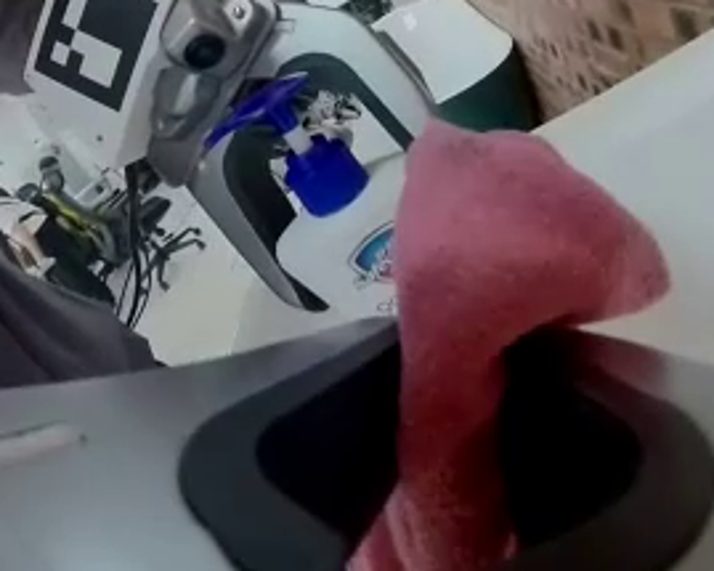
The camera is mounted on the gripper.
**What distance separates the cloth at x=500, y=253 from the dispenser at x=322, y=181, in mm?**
94 millimeters

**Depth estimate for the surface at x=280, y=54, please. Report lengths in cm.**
15.7 centimeters

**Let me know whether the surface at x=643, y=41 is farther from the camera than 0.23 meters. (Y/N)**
Y

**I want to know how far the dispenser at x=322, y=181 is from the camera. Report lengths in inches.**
6.2 inches

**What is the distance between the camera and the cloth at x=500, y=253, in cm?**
8.3 centimeters

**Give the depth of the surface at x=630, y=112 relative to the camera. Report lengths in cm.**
22.7 centimeters

